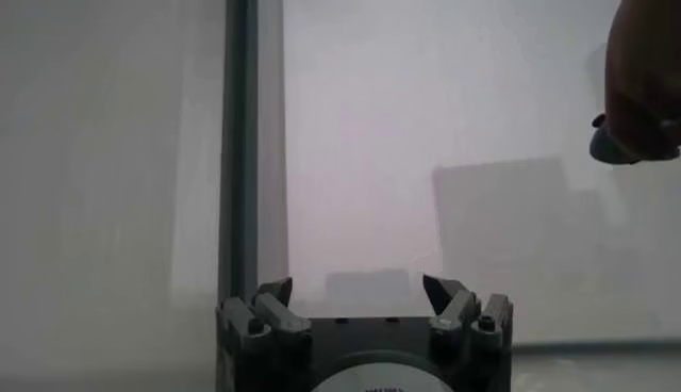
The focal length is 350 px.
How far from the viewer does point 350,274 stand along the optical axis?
85.9cm

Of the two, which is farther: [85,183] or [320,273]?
[85,183]

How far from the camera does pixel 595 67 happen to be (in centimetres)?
89.3

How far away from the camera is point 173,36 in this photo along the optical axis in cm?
108.6

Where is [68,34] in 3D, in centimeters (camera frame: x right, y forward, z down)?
(-89.9, 113.6, -54.7)

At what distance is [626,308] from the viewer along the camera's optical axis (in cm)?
74.2

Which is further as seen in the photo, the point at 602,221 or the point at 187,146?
the point at 187,146

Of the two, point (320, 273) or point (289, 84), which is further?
point (289, 84)

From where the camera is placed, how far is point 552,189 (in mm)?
834

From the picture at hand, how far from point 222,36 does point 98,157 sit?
0.51m

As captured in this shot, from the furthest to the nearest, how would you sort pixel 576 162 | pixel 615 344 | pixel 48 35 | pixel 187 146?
1. pixel 48 35
2. pixel 187 146
3. pixel 576 162
4. pixel 615 344

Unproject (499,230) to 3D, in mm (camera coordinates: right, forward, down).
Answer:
(371, 828, 67)

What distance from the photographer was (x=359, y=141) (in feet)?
3.08

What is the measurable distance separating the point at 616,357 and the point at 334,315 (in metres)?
0.60

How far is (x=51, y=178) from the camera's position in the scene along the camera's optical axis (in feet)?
3.32

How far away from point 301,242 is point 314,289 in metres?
0.12

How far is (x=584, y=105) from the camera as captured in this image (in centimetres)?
87.4

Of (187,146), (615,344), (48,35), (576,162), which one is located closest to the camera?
(615,344)

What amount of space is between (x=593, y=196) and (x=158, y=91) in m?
1.21

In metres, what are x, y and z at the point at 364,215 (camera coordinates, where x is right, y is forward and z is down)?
(0.054, 0.891, 0.034)

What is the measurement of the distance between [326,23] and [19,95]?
990 mm

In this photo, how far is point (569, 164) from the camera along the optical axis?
0.84 metres

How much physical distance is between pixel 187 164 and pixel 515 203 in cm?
86.9
